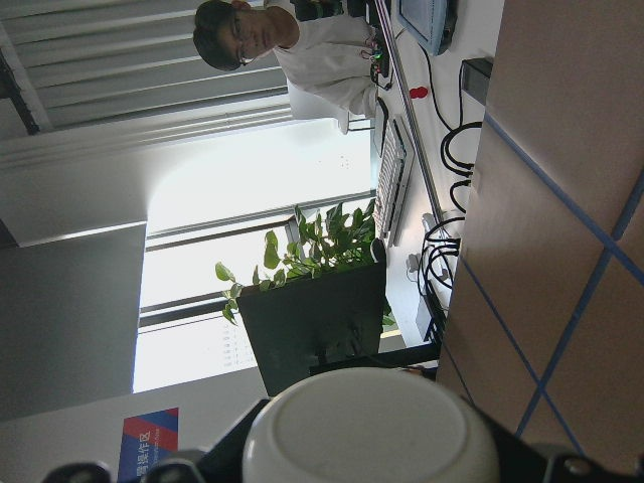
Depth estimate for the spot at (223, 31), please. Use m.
1.39 m

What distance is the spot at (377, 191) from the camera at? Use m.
1.37 m

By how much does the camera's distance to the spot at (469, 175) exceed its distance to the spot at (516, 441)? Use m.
0.61 m

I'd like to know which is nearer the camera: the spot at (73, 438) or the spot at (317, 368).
the spot at (317, 368)

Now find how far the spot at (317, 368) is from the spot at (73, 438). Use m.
2.02 m

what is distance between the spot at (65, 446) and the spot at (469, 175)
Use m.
2.60 m

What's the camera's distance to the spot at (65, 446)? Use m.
2.43 m

